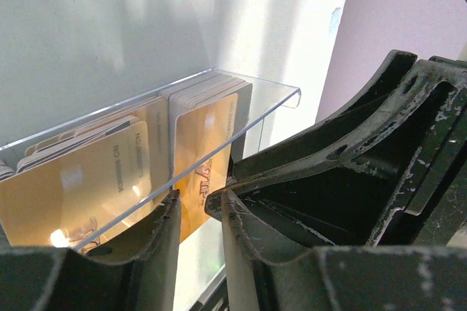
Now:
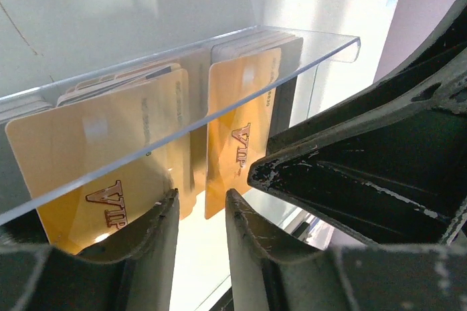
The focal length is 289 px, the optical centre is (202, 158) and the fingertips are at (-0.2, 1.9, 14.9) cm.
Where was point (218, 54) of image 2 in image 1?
[175, 104]
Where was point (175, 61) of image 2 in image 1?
[133, 114]
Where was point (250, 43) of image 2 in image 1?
[205, 91]
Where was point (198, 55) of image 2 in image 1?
[155, 105]
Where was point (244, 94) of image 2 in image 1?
[206, 147]
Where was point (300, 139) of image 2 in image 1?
[248, 176]
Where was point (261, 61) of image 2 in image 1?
[220, 106]
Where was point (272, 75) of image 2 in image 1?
[230, 120]
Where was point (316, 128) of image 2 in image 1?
[263, 165]
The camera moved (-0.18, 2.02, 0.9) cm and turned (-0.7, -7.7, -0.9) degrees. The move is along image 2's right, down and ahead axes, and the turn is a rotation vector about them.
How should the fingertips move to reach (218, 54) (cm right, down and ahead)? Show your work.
Same point in image 1: (175, 104)
Lens distortion: small
With the camera's turn undone = (175, 104) rotated by (0.7, 7.7, 0.9) degrees = (215, 100)
Parallax in y = 100 - 54 = 46 px
Pixels from centre = 100 - 158 = -58 px
Depth = (focal length * move down - pixels from centre * move ahead) / parallax = (289 * 2.02 - (-58) * 0.9) / 46 = (583.78 - (-52.2)) / 46 = 635.98 / 46 = 13.8 cm
Right of the camera = (x - centre x) * depth / focal length = (218 - 202) * 13.8 / 289 = 0.8 cm
Down from the camera = (y - centre y) * depth / focal length = (54 - 158) * 13.8 / 289 = -5.0 cm
From the fingertips = (right, down, depth) - fingertips = (0.8, -5.0, 13.8) - (-0.2, 1.9, 14.9) = (1.0, -6.9, -1.1) cm
Between the fingers? no
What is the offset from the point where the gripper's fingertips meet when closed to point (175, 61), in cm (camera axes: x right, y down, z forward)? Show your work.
Same point in image 1: (133, 114)
Lens distortion: small
With the camera's turn undone = (133, 114) rotated by (0.7, 7.7, 0.9) degrees = (174, 111)
Parallax in y = 111 - 61 = 50 px
Pixels from centre = 111 - 158 = -47 px
Depth = (focal length * move down - pixels from centre * move ahead) / parallax = (289 * 2.02 - (-47) * 0.9) / 50 = (583.78 - (-42.3)) / 50 = 626.08 / 50 = 12.5 cm
Right of the camera = (x - centre x) * depth / focal length = (175 - 202) * 12.5 / 289 = -1.2 cm
Down from the camera = (y - centre y) * depth / focal length = (61 - 158) * 12.5 / 289 = -4.2 cm
From the fingertips = (right, down, depth) - fingertips = (-1.2, -4.2, 12.5) - (-0.2, 1.9, 14.9) = (-1.0, -6.1, -2.4) cm
Between the fingers? no
